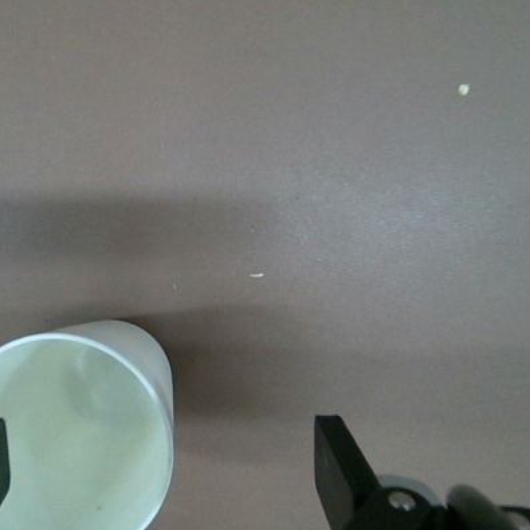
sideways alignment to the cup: 43 mm left
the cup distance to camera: 249 mm
